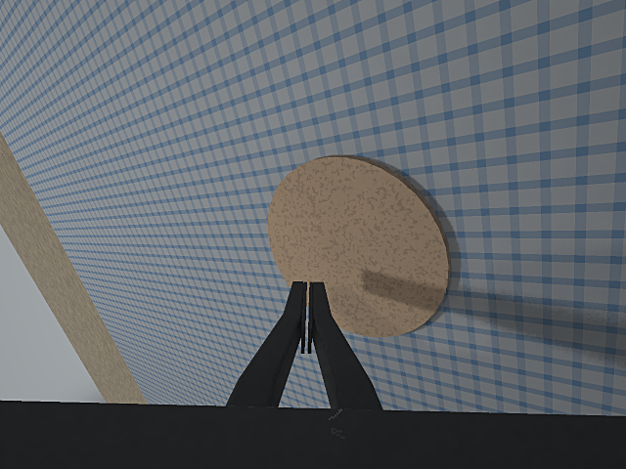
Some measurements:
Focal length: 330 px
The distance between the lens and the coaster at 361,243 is 0.135 meters.
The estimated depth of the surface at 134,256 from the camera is 0.268 meters.
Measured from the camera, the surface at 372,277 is 0.139 meters away.
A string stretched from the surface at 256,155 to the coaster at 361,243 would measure 0.063 meters.
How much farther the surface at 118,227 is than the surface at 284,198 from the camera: 0.114 meters.
